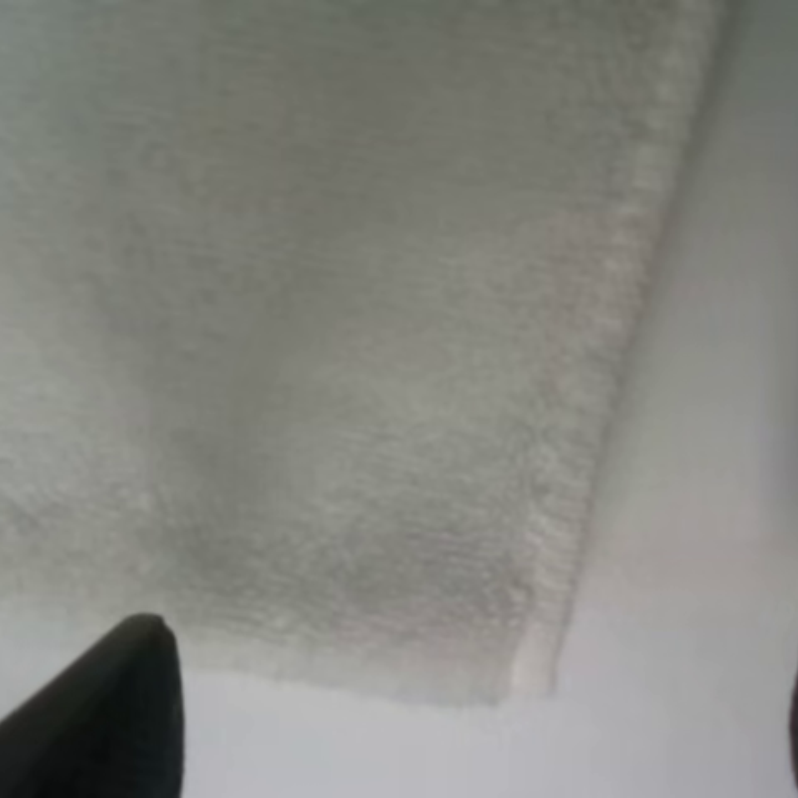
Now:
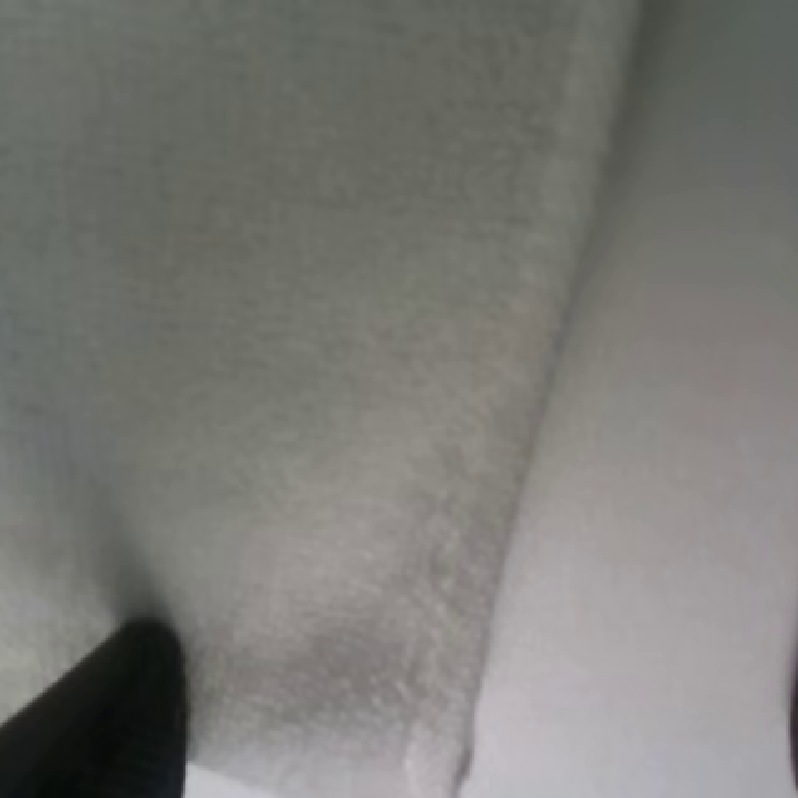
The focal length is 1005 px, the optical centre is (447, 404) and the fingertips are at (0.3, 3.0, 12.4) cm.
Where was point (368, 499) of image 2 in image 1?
[473, 426]
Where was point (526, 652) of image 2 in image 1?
[623, 555]
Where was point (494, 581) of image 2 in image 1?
[594, 492]
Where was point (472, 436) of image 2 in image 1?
[568, 374]
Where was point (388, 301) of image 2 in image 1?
[502, 259]
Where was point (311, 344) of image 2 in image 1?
[436, 292]
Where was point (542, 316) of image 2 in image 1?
[632, 271]
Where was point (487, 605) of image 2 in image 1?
[588, 513]
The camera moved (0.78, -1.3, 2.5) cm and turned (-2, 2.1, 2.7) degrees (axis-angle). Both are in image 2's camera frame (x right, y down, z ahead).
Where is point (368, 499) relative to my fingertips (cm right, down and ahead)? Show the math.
In image 1: (473, 426)
Lens distortion: small
With the camera's turn undone = (473, 426) rotated by (2, -2.1, -2.7) degrees = (436, 391)
Shift in y = 391 - 499 = -108 px
Pixels from centre = 391 - 404 = -13 px
Depth = (focal length · move down - pixels from centre · move ahead) / shift = (1005 · (-1.3) - (-13) · 2.5) / (-108) = (-1306.5 - (-32.5)) / (-108) = -1274 / (-108) = 11.8 cm
Right of the camera = (x - centre x) · depth / focal length = (368 - 447) · 11.8 / 1005 = -0.9 cm
Down from the camera = (y - centre y) · depth / focal length = (499 - 404) · 11.8 / 1005 = 1.1 cm
Offset = (right, down, depth) - fingertips = (-0.9, 1.1, 11.8) - (0.3, 3.0, 12.4) = (-1.2, -1.9, -0.6) cm
Would the fingertips close on that exact spot? no
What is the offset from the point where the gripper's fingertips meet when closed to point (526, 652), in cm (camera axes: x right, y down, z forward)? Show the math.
In image 1: (623, 555)
Lens distortion: small
With the camera's turn undone = (623, 555) rotated by (2, -2.1, -2.7) degrees = (591, 511)
Shift in y = 511 - 652 = -141 px
Pixels from centre = 511 - 404 = 107 px
Depth = (focal length · move down - pixels from centre · move ahead) / shift = (1005 · (-1.3) - 107 · 2.5) / (-141) = (-1306.5 - 267.5) / (-141) = -1574 / (-141) = 11.2 cm
Right of the camera = (x - centre x) · depth / focal length = (526 - 447) · 11.2 / 1005 = 0.9 cm
Down from the camera = (y - centre y) · depth / focal length = (652 - 404) · 11.2 / 1005 = 2.8 cm
Offset = (right, down, depth) - fingertips = (0.9, 2.8, 11.2) - (0.3, 3.0, 12.4) = (0.6, -0.2, -1.2) cm
Would the fingertips close on that exact spot? yes
